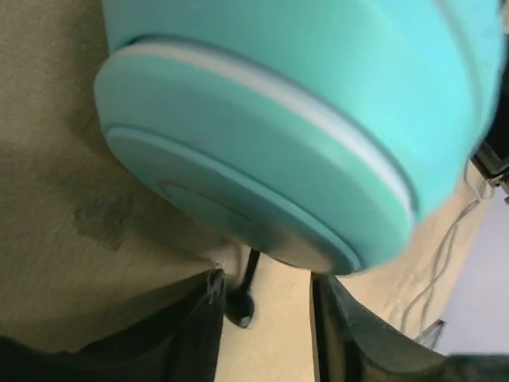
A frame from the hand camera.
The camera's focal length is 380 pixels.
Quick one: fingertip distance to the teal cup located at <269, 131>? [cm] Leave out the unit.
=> 10.0
